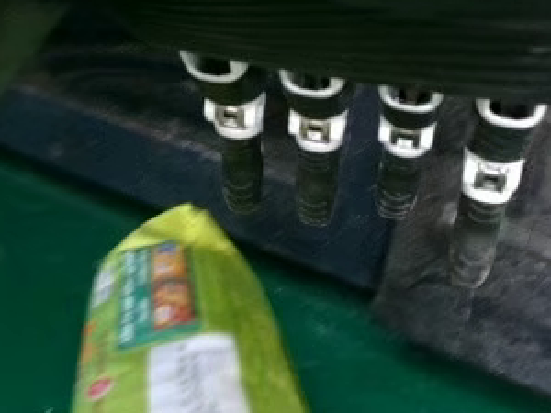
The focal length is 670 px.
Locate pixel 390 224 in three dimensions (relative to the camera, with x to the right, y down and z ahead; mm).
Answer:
(47, 7, 272)

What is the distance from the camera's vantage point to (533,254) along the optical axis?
22.1 cm

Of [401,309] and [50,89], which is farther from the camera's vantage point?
[50,89]

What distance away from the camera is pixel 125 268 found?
7.17 inches

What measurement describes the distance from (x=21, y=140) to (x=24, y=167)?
2.0 cm

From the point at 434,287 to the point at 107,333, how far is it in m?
0.13

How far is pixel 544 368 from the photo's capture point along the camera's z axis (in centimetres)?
22.5

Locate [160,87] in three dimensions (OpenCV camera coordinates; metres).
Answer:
(-0.060, -0.062, 0.346)

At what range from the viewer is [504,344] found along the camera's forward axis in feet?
0.76

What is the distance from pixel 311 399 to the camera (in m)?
0.22

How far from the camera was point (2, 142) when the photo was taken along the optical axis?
0.37 metres

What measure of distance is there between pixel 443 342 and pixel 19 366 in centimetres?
14.9

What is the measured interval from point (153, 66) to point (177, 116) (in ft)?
0.14

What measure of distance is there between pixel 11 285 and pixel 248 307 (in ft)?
0.40

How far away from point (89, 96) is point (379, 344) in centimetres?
19.8

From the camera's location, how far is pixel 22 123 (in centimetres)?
36.1

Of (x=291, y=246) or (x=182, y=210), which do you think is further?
(x=291, y=246)

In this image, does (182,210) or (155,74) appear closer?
(182,210)

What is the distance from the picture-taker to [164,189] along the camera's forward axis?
0.32 metres

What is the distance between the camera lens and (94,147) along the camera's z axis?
339 mm

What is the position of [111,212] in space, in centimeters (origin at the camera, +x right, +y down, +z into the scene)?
(-8.5, 0.3, 34.2)
